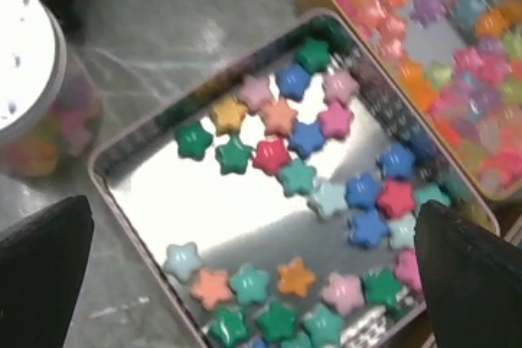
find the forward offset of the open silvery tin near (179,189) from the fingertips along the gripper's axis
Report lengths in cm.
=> 12.2 cm
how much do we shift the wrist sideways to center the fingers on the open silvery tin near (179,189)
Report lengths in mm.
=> 51 mm left
